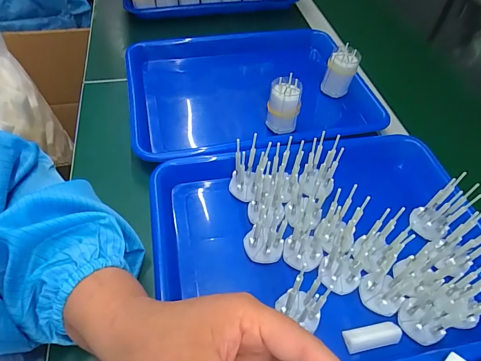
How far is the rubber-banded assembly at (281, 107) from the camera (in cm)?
42.8
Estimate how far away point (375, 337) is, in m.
0.28
